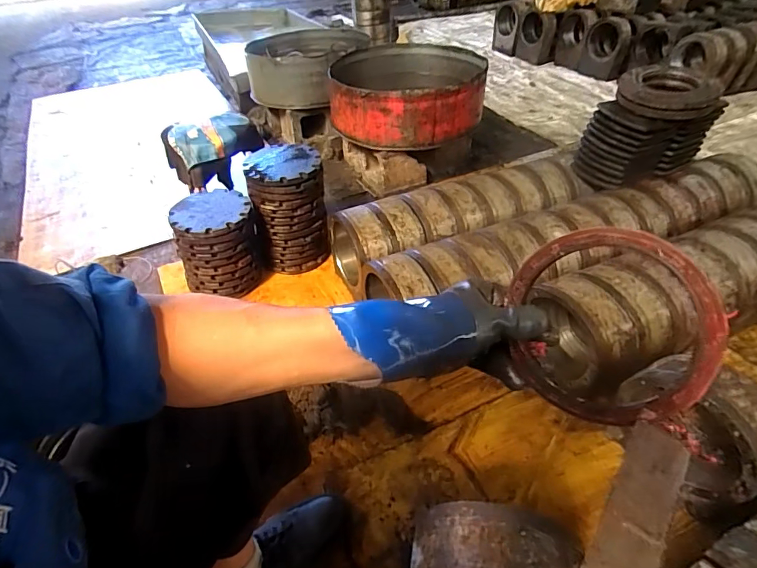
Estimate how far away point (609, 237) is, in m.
0.356
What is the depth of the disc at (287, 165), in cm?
125.3
